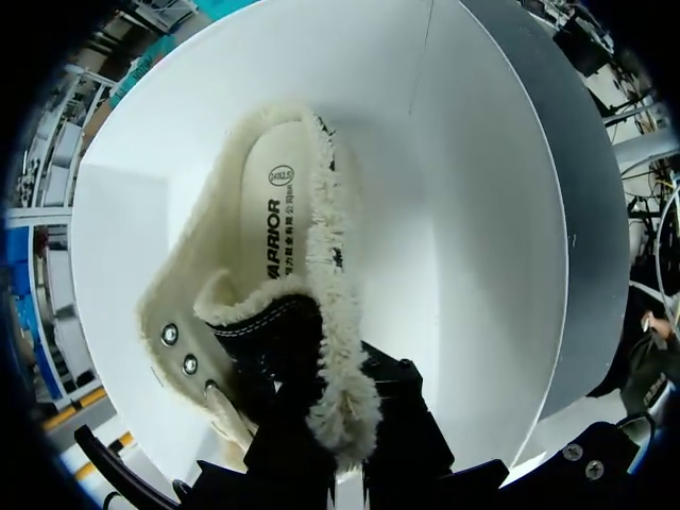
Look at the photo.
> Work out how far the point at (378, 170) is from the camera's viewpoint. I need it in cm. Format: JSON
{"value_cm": 17.6}
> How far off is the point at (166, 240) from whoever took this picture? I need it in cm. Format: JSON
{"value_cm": 20.5}
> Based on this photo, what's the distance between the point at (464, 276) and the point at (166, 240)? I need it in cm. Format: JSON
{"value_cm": 32.2}
